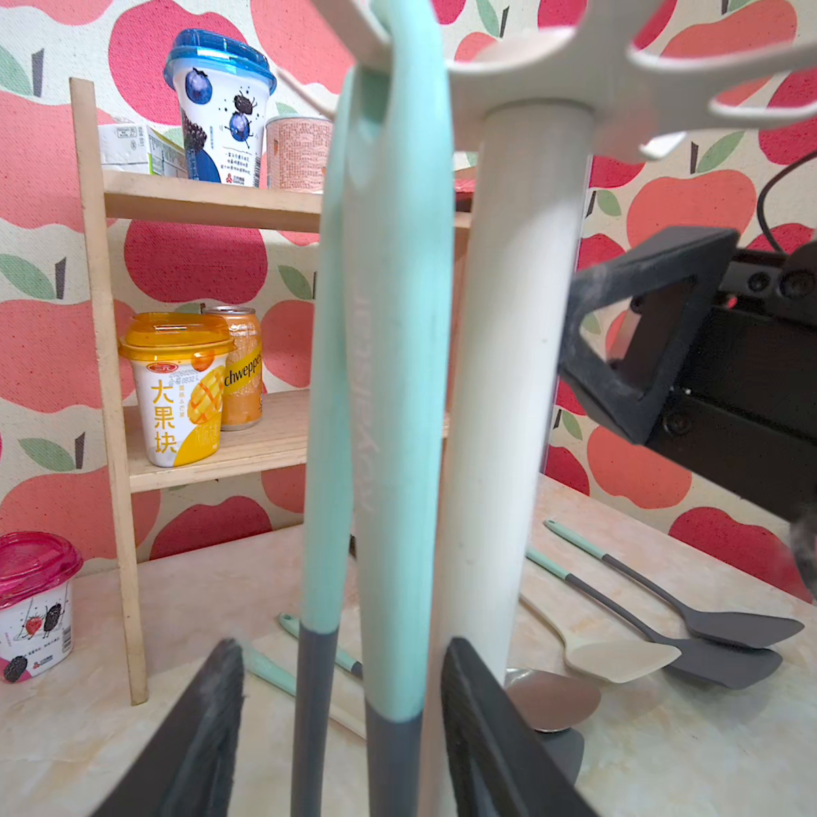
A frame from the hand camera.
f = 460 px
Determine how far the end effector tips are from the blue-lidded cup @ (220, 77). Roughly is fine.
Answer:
Looks like 42 cm.
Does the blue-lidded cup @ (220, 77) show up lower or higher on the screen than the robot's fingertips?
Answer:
In the picture, the blue-lidded cup @ (220, 77) appears higher than the robot's fingertips.
